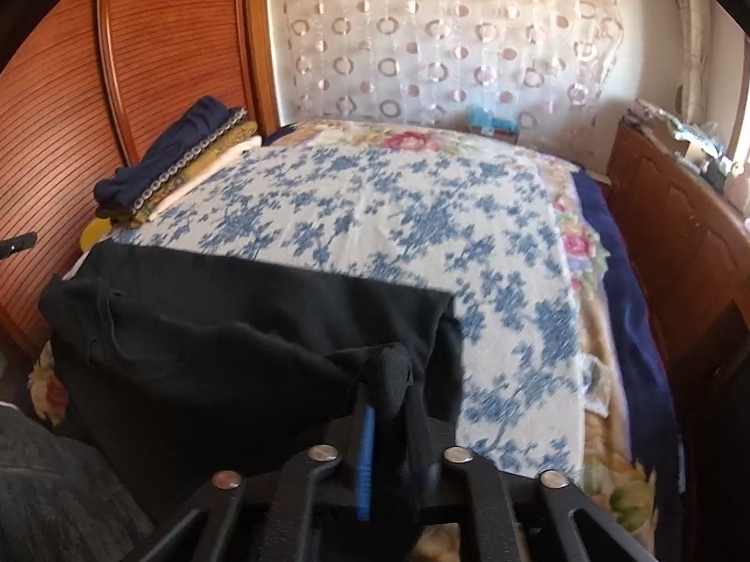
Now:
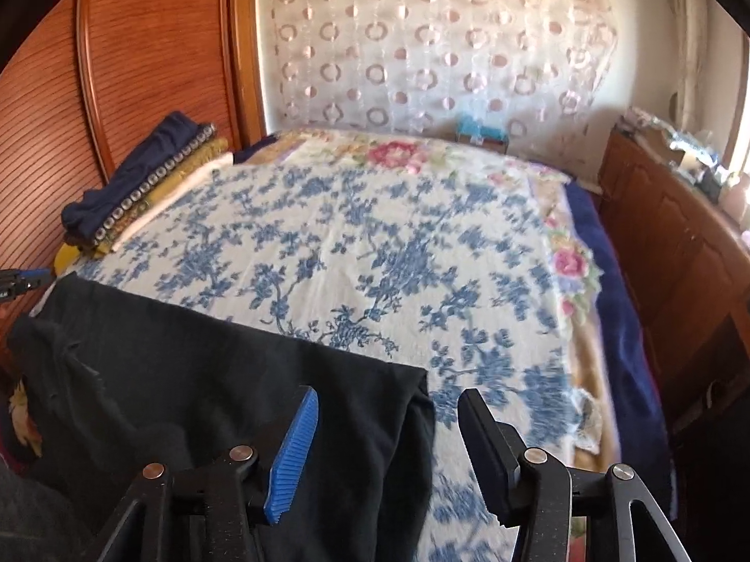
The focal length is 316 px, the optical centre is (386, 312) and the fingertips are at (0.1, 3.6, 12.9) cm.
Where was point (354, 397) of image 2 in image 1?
[394, 314]
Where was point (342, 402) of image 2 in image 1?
[384, 318]
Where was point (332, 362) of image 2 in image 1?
[373, 289]
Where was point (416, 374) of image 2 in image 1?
[446, 297]
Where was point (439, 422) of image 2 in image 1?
[465, 339]
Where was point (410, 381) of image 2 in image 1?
[441, 301]
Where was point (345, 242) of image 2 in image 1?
[376, 205]
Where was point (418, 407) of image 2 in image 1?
[448, 324]
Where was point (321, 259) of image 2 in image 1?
[356, 218]
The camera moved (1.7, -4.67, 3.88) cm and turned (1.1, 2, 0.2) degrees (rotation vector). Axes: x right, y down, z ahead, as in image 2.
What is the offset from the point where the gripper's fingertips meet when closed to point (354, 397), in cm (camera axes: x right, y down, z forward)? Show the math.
Same point in image 1: (394, 314)
Lens distortion: small
Without the rotation = (394, 314) rotated by (-1.1, -2, -0.2) degrees = (383, 320)
Disparity in y = 320 − 397 = -77 px
Pixels from centre = 320 − 312 = 8 px
Depth = (focal length × move down − pixels from centre × move ahead) / disparity = (316 × (-4.67) − 8 × 3.88) / (-77) = (-1475.72 − 31.04) / (-77) = -1506.76 / (-77) = 19.6 cm
Right of the camera ≈ -2.1 cm
Down from the camera ≈ 5.5 cm
From the fingertips = (right, down, depth) − fingertips = (-2.1, 5.5, 19.6) − (0.1, 3.6, 12.9) = (-2.2, 1.9, 6.7) cm
Would closing now pinch that exact spot? no
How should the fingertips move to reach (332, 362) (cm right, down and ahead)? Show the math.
Same point in image 1: (373, 289)
Lens distortion: small
Without the rotation = (373, 289) rotated by (-1.1, -2, -0.2) degrees = (362, 295)
Disparity in y = 295 − 362 = -67 px
Pixels from centre = 295 − 312 = -17 px
Depth = (focal length × move down − pixels from centre × move ahead) / disparity = (316 × (-4.67) − (-17) × 3.88) / (-67) = (-1475.72 − (-65.96)) / (-67) = -1409.76 / (-67) = 21.0 cm
Right of the camera = (x − centre x) × depth / focal length = (332 − 386) × 21.0 / 316 = -3.6 cm
Down from the camera = (y − centre y) × depth / focal length = (362 − 312) × 21.0 / 316 = 3.3 cm
From the fingertips = (right, down, depth) − fingertips = (-3.6, 3.3, 21.0) − (0.1, 3.6, 12.9) = (-3.7, -0.3, 8.1) cm
Would closing now pinch that exact spot? no
